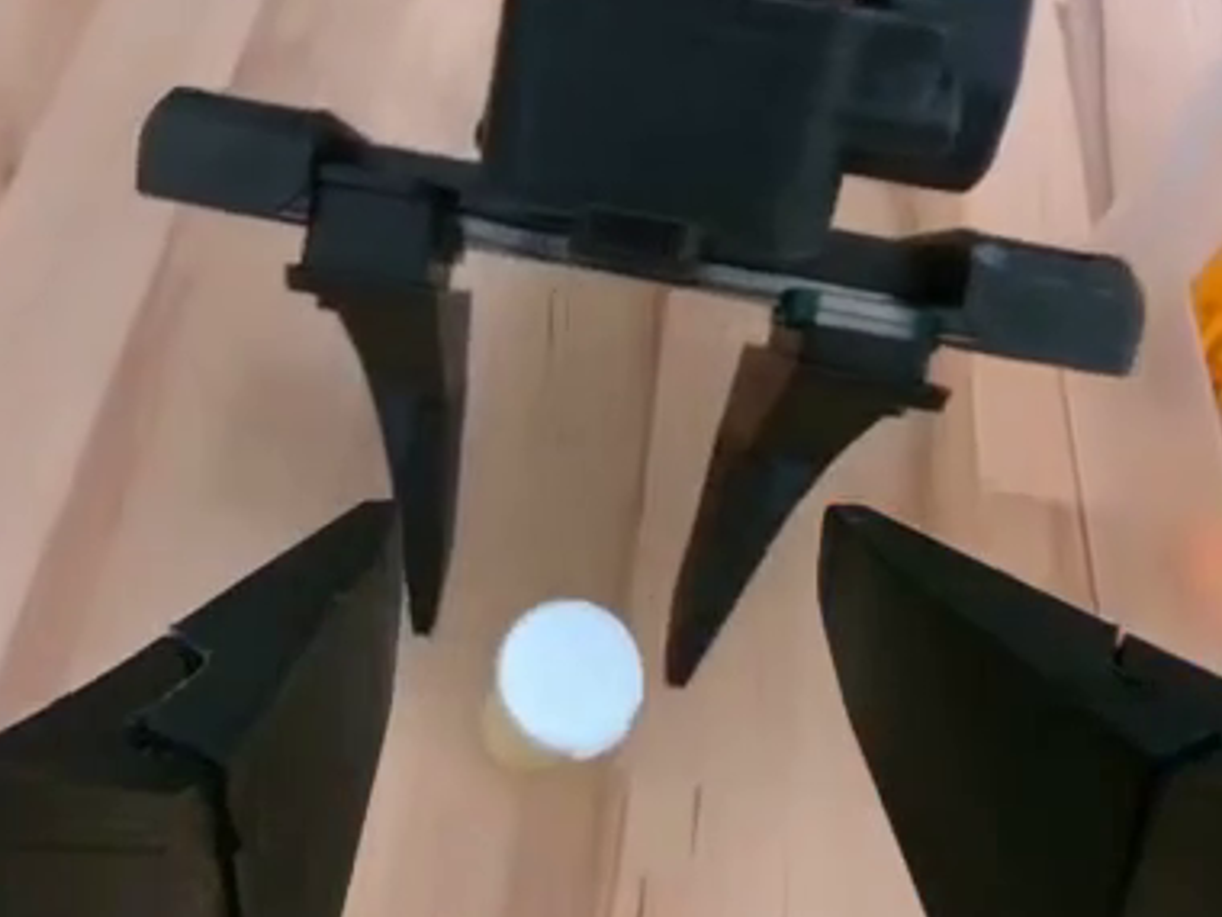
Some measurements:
From the image, the width of the bottle is estimated at 3 centimetres.
The photo places the bottle at a depth of 18 centimetres.
